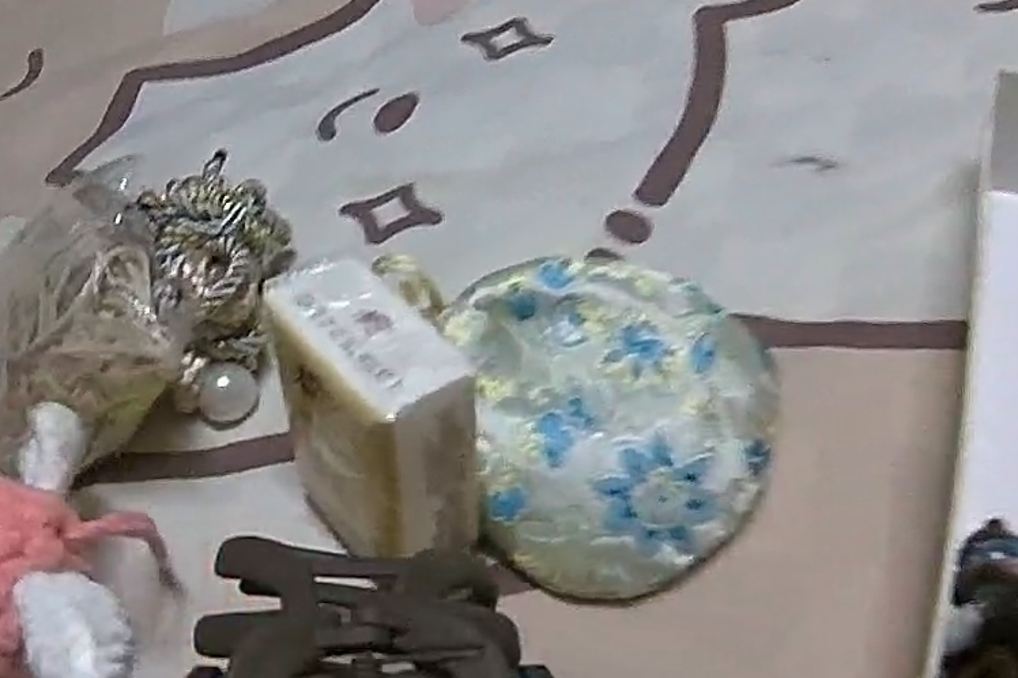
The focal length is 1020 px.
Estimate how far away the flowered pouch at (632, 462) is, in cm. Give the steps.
Real size: about 8.9 cm
Opposite edges: (587, 259), (660, 586)
Apparent size = sqrt((660 - 587)^2 + (586 - 259)^2) = 335 px
Distance from the camera = focal length * real size / apparent size = 1020 * 8.9 / 335 = 27.1 cm
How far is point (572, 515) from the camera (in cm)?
24.4
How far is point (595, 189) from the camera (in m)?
0.328
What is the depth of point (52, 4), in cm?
50.3
